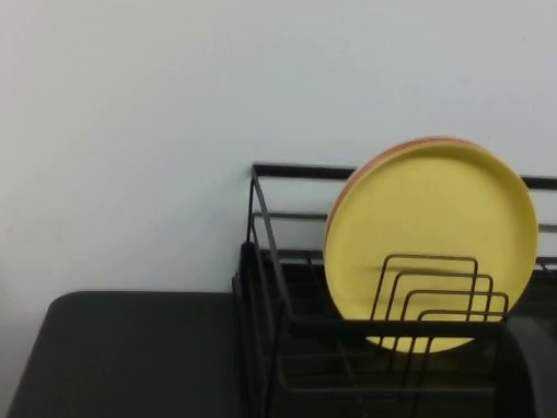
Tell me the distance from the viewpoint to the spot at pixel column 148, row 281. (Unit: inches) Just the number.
31.3

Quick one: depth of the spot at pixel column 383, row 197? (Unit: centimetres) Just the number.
60.8

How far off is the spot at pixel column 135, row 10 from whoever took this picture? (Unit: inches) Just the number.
25.9

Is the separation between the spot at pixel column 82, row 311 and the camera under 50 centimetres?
No

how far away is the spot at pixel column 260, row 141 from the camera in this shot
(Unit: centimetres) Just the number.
72.4

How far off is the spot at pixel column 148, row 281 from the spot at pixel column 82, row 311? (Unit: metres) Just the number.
0.101

